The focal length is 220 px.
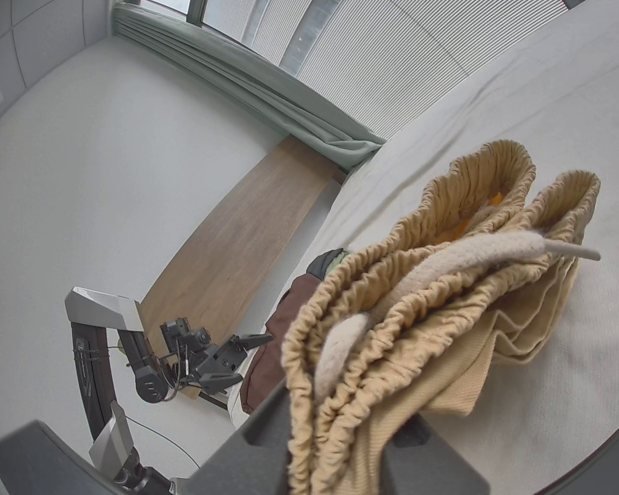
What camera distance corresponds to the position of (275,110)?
1179 mm

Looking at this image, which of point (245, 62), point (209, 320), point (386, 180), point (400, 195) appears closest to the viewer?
point (400, 195)

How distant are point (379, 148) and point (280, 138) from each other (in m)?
0.636

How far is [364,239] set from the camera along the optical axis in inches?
21.98

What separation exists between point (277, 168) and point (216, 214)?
436 millimetres

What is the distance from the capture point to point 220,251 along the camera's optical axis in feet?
3.120

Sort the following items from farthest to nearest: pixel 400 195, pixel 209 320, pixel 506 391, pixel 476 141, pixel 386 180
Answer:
pixel 209 320 → pixel 386 180 → pixel 400 195 → pixel 476 141 → pixel 506 391

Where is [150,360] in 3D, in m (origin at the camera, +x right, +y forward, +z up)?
(-0.279, 0.303, -0.189)

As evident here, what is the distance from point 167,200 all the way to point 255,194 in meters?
0.442

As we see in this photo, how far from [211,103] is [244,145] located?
413mm

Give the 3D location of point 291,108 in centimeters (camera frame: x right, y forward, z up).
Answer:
(-11.7, 113.5, 80.3)

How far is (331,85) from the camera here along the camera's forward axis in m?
1.037

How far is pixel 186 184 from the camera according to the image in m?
1.010

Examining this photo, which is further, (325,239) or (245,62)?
(245,62)

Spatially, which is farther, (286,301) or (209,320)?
(209,320)

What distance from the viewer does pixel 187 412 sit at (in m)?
0.740

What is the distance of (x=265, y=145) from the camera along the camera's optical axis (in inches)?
49.82

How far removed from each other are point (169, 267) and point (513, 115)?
3.960ft

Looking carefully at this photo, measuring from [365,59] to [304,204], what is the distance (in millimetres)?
839

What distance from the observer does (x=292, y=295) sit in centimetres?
58.6

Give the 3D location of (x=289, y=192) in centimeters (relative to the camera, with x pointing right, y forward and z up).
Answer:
(-11.3, 119.0, 30.3)

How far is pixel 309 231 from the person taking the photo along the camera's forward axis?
3.865ft

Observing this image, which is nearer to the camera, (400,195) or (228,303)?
(400,195)
